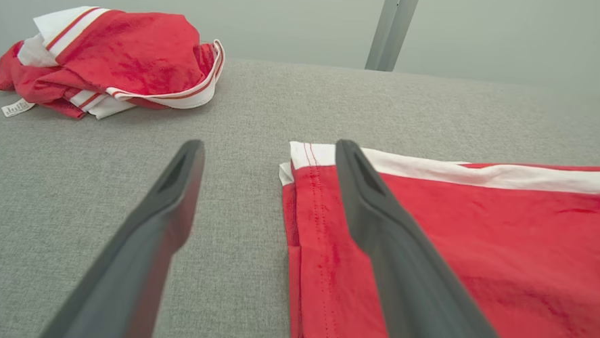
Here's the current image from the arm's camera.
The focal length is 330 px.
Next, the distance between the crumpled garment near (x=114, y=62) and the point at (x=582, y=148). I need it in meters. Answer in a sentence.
Measured point to point, the crumpled garment near (x=114, y=62) and the point at (x=582, y=148) are 0.505 m apart.

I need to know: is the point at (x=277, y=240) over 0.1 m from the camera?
Yes

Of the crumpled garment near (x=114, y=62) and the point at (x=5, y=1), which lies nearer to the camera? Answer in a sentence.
Comparing how far the crumpled garment near (x=114, y=62) and the point at (x=5, y=1) are from the camera, the nearer is the crumpled garment near (x=114, y=62).

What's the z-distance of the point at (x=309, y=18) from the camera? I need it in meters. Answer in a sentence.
The camera sees the point at (x=309, y=18) at a depth of 0.715 m.

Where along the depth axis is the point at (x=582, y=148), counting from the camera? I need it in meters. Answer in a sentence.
The distance from the camera to the point at (x=582, y=148) is 0.399 m.

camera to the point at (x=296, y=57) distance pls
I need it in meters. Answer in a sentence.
The depth of the point at (x=296, y=57) is 0.768 m.

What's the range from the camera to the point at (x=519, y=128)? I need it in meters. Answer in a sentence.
In this image, the depth of the point at (x=519, y=128) is roughly 0.407 m.

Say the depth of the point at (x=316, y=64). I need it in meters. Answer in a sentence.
The range from the camera to the point at (x=316, y=64) is 0.789 m.

